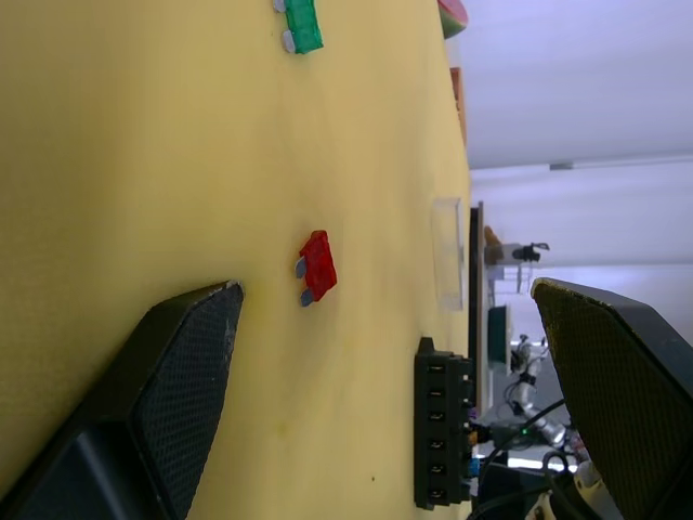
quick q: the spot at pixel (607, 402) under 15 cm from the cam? Yes
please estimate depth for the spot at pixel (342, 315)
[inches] Roughly 6.2 in
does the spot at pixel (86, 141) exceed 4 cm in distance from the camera Yes
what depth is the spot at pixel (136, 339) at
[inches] Roughly 2.6 in
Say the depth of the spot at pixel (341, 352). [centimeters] Roughly 15.5 cm
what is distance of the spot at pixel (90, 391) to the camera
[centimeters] Roughly 6.3 cm
